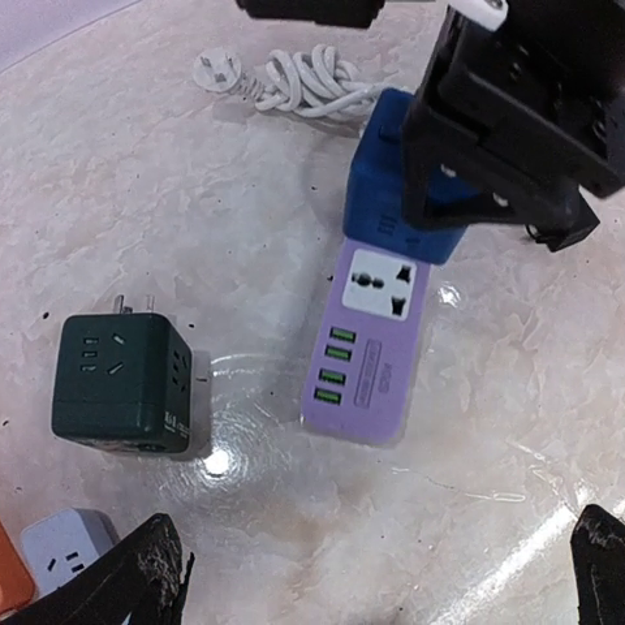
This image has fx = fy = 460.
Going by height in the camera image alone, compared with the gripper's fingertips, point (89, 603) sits lower.
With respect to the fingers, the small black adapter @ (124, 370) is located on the left.
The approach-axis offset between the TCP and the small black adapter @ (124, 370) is 8.7 centimetres.
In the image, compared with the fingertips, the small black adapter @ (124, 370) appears higher.
